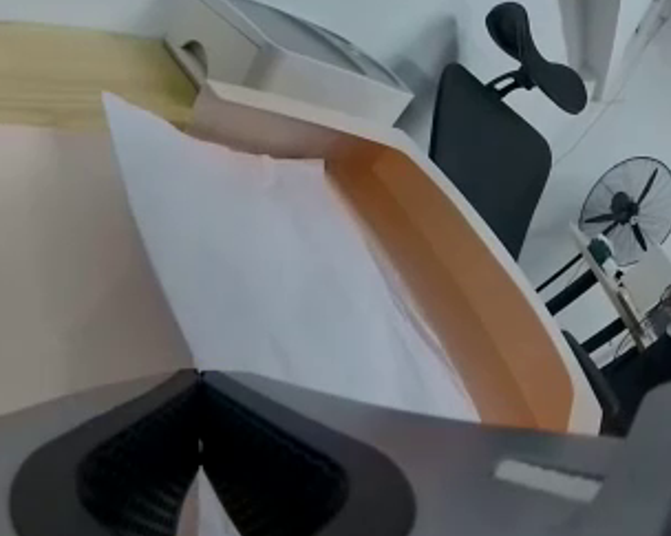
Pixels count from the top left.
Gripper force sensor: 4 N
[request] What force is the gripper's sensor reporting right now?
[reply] The gripper force sensor reads 4 N.
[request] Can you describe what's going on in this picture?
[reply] A gripper with black ridged fingers is at the bottom of the view, right by a piece of white material that looks like paper or cloth lying in a shallow, open container with an orange-brown inner side. Behind it are a pale box-like object, a black office chair with a headrest and a black fan against pale walls.
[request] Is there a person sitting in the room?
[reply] No, nobody can be seen in the photo.
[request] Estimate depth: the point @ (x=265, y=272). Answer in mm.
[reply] 192
